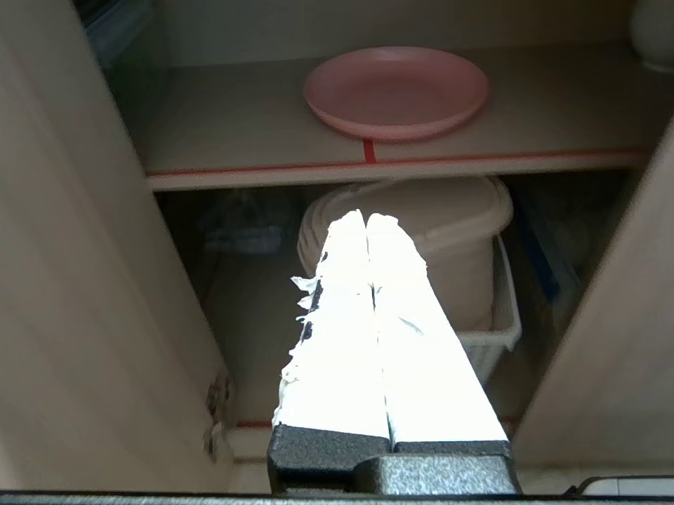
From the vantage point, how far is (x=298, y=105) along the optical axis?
526mm

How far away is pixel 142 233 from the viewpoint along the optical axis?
425 millimetres

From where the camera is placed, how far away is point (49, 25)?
0.30m

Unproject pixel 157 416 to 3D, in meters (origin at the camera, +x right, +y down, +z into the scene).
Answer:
(-0.176, 0.162, 0.440)

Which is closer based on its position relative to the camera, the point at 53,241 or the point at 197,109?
the point at 53,241

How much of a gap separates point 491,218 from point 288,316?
0.46 meters

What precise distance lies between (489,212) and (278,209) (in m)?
0.57

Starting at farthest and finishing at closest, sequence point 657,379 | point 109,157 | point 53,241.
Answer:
point 657,379 > point 109,157 > point 53,241

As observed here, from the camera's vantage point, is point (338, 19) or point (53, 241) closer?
point (53, 241)

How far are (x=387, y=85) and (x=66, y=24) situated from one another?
334 millimetres

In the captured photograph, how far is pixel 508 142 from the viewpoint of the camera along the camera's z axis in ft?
1.47

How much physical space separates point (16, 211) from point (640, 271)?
1.482ft

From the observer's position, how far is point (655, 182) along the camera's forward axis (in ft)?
1.01

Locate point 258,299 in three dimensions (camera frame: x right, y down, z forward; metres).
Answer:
(-0.150, 0.093, 0.873)

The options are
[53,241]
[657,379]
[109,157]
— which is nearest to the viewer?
[53,241]

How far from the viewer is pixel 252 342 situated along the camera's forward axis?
2.638 ft

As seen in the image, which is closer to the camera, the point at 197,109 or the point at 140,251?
the point at 140,251

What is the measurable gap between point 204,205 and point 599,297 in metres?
0.81

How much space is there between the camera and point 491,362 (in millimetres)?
594

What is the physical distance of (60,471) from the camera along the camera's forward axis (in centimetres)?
29.8

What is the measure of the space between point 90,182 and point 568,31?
0.60 meters

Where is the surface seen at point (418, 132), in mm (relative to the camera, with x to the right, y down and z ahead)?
(80, -117, 450)

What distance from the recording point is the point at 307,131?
0.48 m
